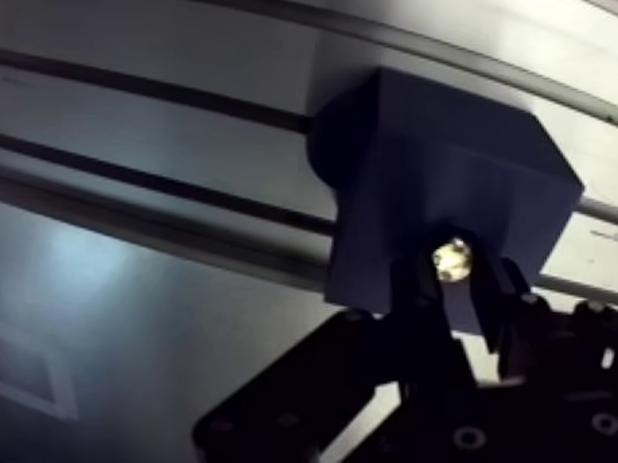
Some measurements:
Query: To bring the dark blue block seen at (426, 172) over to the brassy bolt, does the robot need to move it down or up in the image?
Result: down
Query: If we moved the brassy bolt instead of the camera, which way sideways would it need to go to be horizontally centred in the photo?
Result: left
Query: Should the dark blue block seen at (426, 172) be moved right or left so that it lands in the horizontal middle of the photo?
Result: left
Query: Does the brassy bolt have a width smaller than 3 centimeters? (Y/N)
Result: Y
